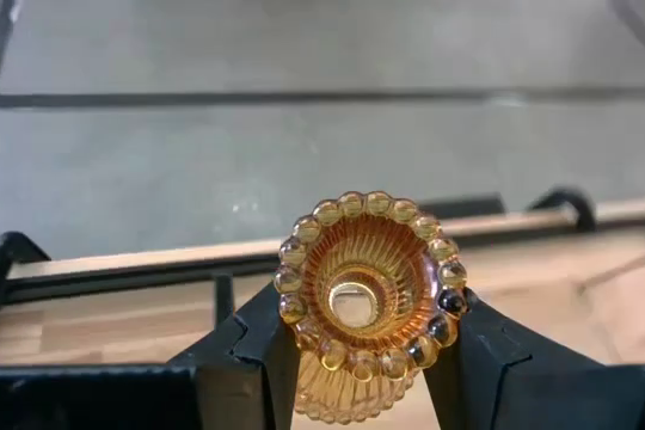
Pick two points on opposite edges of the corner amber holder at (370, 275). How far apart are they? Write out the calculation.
Actual span: about 3.8 cm
Edges: (283, 319), (462, 288)
Apparent span = sqrt((462 - 283)^2 + (319 - 288)^2) = 182 px
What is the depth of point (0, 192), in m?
1.297
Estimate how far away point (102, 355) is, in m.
0.367
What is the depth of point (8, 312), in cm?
37.1
